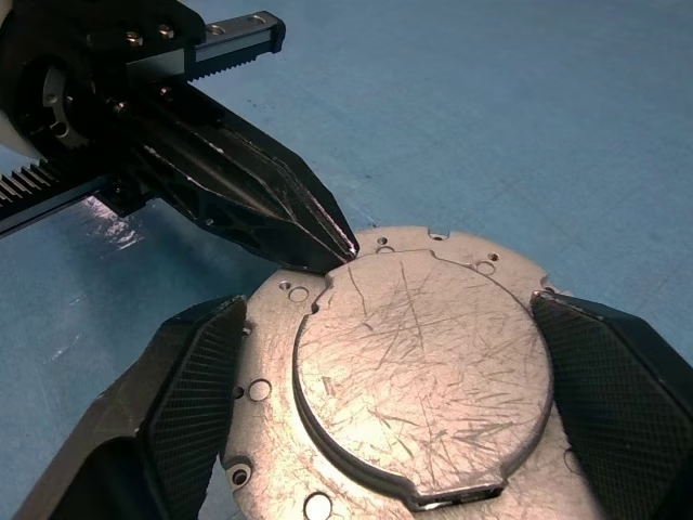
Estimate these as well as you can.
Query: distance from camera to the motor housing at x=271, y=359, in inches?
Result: It's about 3.8 in away.
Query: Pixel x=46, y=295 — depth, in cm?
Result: 16.9 cm.
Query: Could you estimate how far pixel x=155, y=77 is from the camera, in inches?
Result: Somewhere near 4.6 in.
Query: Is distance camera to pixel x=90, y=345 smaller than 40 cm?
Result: Yes
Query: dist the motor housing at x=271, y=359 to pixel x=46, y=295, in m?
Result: 0.126 m or so.
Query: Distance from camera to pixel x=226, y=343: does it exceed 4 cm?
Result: Yes
